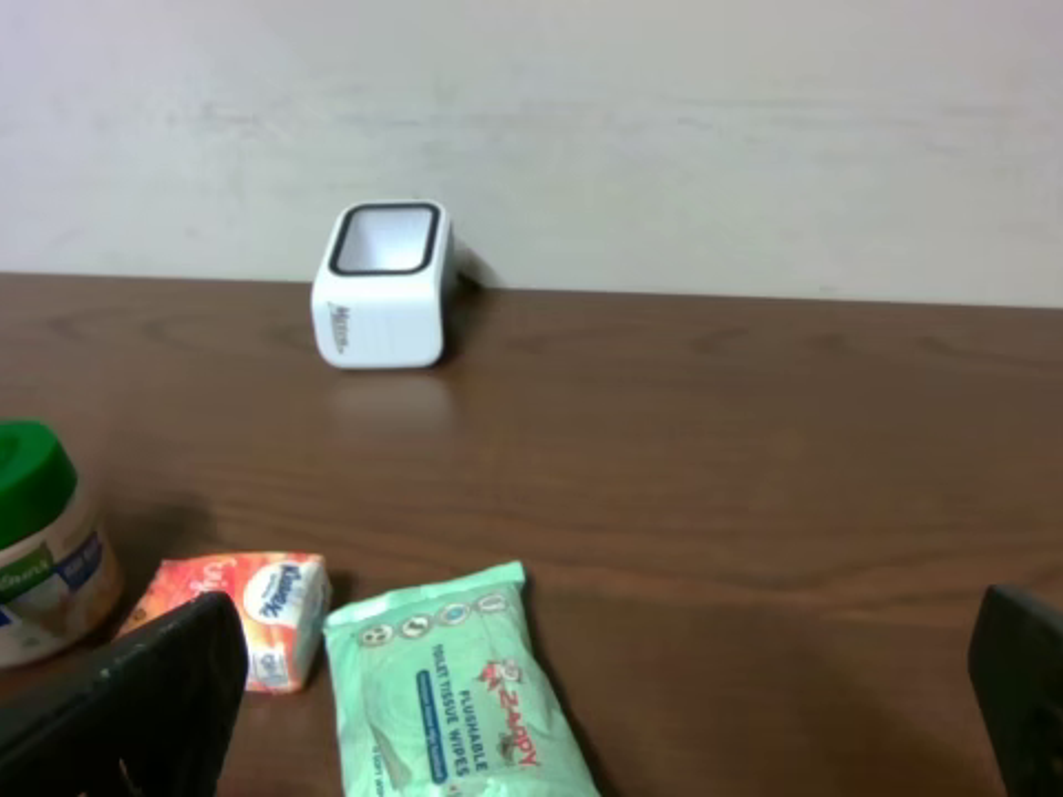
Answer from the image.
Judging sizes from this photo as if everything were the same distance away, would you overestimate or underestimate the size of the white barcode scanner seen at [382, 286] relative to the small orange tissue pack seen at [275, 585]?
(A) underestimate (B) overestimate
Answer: A
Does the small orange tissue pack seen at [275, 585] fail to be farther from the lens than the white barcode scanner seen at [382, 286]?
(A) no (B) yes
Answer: B
